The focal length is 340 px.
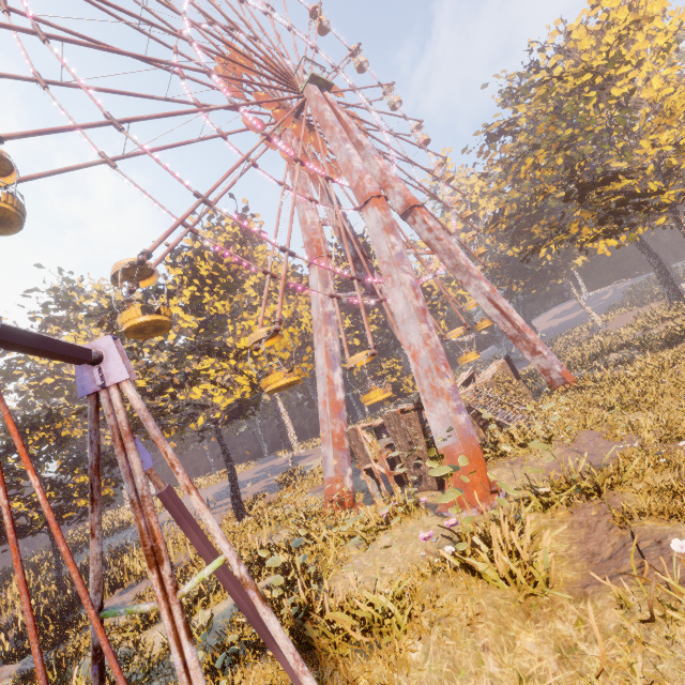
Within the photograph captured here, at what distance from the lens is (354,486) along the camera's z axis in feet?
74.8

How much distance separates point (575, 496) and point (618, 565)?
2.77 metres

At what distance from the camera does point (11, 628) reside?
19.2 meters

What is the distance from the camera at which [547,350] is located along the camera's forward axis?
74.7ft

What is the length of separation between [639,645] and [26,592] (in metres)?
7.00

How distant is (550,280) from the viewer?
55.5m

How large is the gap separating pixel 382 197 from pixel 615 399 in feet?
54.3

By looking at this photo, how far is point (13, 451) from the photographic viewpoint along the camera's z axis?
70.8ft

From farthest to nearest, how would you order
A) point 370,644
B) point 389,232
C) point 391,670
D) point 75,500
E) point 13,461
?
point 75,500
point 13,461
point 389,232
point 370,644
point 391,670

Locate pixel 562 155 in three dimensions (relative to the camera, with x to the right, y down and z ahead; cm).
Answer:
(1389, -1179, 2162)

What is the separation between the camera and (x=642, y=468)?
29.3 ft

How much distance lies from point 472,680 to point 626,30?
2733 cm

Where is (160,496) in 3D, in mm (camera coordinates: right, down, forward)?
(-1586, 1335, 2977)

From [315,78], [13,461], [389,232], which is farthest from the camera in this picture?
[315,78]

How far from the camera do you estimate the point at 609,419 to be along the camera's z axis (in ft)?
51.3

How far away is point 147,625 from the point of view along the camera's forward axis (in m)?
13.0

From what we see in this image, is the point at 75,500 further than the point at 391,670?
Yes

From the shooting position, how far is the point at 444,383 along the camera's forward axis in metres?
14.2

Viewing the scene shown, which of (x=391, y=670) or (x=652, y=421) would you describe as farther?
(x=652, y=421)

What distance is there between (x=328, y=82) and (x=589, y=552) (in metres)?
30.1

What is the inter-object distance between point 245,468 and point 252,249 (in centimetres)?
3476

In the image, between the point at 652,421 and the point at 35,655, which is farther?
the point at 652,421

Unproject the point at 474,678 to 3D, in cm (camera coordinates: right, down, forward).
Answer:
(205, 520, 531)
